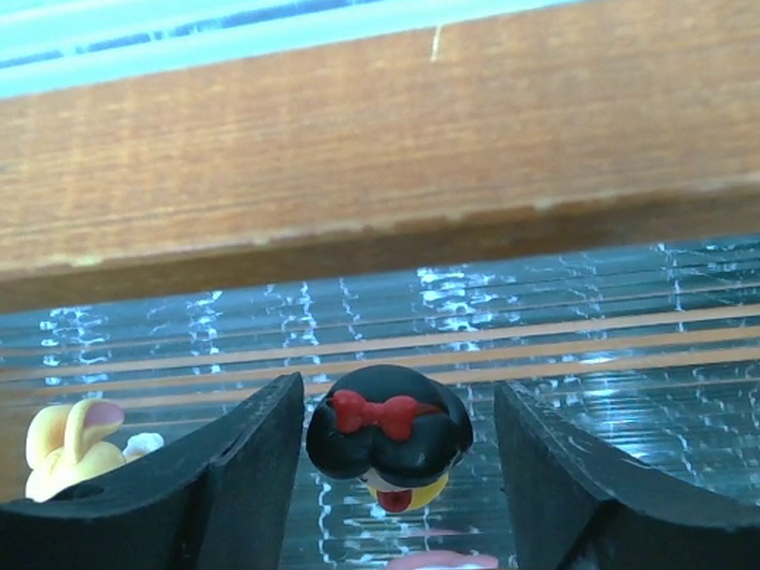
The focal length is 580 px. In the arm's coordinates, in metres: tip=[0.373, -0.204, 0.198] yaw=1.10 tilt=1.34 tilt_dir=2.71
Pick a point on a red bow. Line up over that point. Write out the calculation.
Red bow: at (390, 426)
Spot straight below the gripper: (397, 395)
Gap right in the image: about 0.002 m
Gap up in the image: about -0.015 m
Image right, in the arm's axes = (cos(yaw), sin(yaw)) = (cos(1.10), sin(1.10)) = (0.454, 0.891)
Image up, in the arm's axes = (-sin(yaw), cos(yaw)) = (-0.891, 0.454)
Move = gap right * image right + gap up * image up = 0.002 * (0.454, 0.891) + (-0.015) * (-0.891, 0.454) = (0.014, -0.005) m
Target = tip + move = (0.373, -0.204) + (0.014, -0.005) = (0.387, -0.209) m
Length of the move = sqrt(0.014^2 + (-0.005)^2) = 0.015 m
Lined up to begin with (within 0.02 m)? 0.015 < 0.02, so yes
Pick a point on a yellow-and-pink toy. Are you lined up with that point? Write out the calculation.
Yellow-and-pink toy: at (72, 439)
Spot straight below the gripper: (397, 395)
Gap right in the image: about -0.081 m
Gap up in the image: about -0.013 m
Image right, in the arm's axes = (cos(yaw), sin(yaw)) = (cos(1.10), sin(1.10)) = (0.454, 0.891)
Image up, in the arm's axes = (-sin(yaw), cos(yaw)) = (-0.891, 0.454)
Move = gap right * image right + gap up * image up = -0.081 * (0.454, 0.891) + (-0.013) * (-0.891, 0.454) = (-0.025, -0.078) m
Target = tip + move = (0.373, -0.204) + (-0.025, -0.078) = (0.348, -0.282) m
Length of the move = sqrt((-0.025)^2 + (-0.078)^2) = 0.082 m
Lined up (within 0.02 m)? 0.082 >= 0.02, so no
